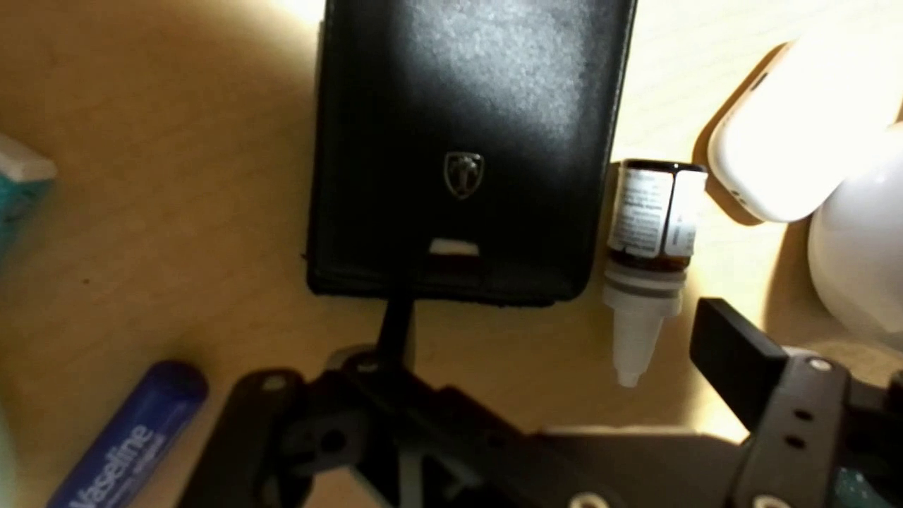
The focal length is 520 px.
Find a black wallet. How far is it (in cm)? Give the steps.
Pixel: (468, 92)
Edges: (316, 136), (609, 154)
Size in pixels = sqrt((609 - 316)**2 + (154 - 136)**2) = 294 px
True size ~ 8.0 cm
Depth = focal length * true size / size in pixels = 520 * 8.0 / 294 = 14.1 cm
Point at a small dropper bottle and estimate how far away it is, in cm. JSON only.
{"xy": [659, 184], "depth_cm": 15.9}
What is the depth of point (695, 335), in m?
0.157
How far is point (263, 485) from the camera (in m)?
0.082
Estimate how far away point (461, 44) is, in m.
0.132
